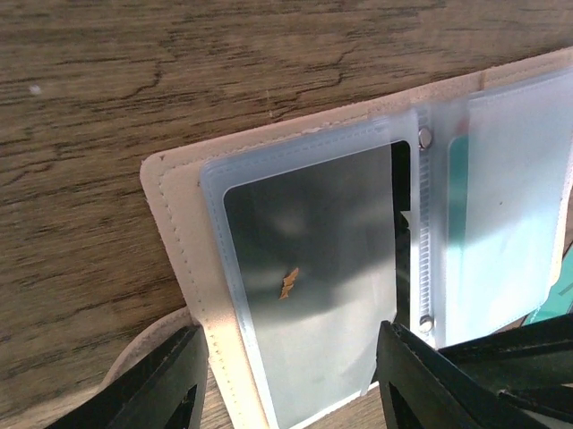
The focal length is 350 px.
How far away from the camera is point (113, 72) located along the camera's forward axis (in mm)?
70

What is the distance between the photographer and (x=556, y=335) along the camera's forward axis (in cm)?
7.1

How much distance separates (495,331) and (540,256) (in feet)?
0.133

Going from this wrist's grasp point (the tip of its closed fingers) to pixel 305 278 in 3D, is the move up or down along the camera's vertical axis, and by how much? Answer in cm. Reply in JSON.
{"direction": "up", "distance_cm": 1.8}

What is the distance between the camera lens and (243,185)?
0.272ft

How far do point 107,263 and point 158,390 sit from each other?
0.108 feet

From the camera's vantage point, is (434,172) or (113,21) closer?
(113,21)

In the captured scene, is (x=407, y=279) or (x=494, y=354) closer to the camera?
(x=494, y=354)

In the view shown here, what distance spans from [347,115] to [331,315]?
6.0cm

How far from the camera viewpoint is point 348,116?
0.095m

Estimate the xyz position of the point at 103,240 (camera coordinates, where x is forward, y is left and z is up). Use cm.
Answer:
(7.9, 4.2, -0.5)

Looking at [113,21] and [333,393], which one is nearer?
[113,21]

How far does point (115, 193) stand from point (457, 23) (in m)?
0.104

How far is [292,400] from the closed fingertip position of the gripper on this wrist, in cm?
3.1

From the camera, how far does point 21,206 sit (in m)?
0.070

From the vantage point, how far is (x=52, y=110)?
0.067 meters

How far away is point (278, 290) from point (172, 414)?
0.127 ft

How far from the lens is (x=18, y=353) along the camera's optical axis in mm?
79

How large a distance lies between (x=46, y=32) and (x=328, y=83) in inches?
2.38

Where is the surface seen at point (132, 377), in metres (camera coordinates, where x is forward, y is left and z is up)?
(0.063, 0.029, -0.029)

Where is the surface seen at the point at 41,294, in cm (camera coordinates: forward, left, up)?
(7.7, 5.5, -1.7)

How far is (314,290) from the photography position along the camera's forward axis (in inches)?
4.02

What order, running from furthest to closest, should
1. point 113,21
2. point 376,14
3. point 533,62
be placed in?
point 533,62 → point 376,14 → point 113,21

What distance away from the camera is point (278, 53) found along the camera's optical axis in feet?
0.270

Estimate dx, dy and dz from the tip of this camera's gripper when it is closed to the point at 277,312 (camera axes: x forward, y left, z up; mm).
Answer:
(4, 4, 8)

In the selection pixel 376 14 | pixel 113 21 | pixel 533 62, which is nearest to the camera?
pixel 113 21

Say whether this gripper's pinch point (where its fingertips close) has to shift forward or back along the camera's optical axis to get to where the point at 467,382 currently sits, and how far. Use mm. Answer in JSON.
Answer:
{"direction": "back", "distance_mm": 35}
